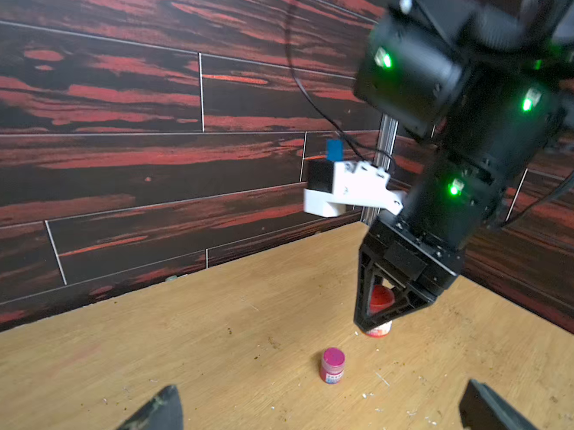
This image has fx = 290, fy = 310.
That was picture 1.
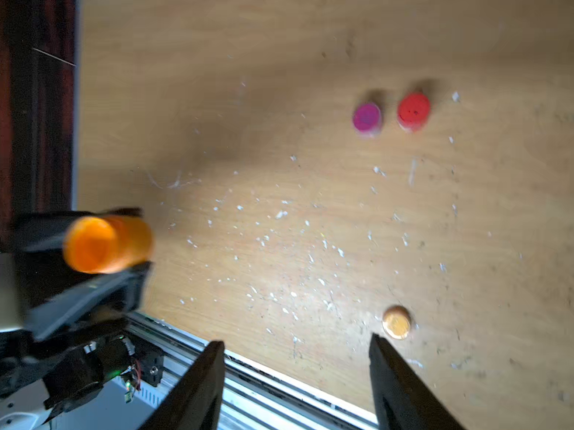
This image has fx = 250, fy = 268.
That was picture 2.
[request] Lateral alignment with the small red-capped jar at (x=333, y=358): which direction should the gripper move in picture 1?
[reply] right
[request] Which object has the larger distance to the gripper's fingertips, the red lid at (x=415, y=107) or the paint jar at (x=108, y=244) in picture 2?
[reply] red lid
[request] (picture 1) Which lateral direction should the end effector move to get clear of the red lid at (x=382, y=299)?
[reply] left
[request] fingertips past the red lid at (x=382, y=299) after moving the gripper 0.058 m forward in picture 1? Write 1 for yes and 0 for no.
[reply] 0
